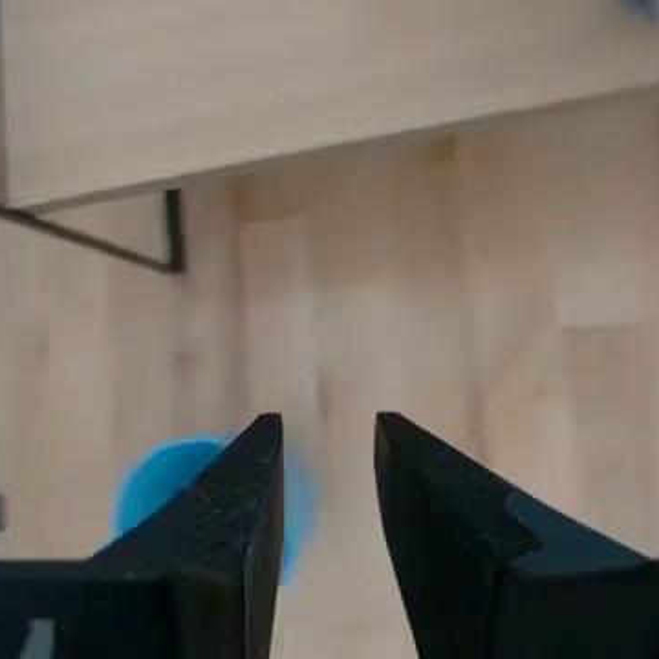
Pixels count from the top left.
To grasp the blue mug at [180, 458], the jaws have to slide left.
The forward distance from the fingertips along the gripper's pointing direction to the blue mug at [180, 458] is 15.9 centimetres.
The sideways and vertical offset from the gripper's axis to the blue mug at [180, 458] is 6.0 centimetres to the left and 10.7 centimetres down.
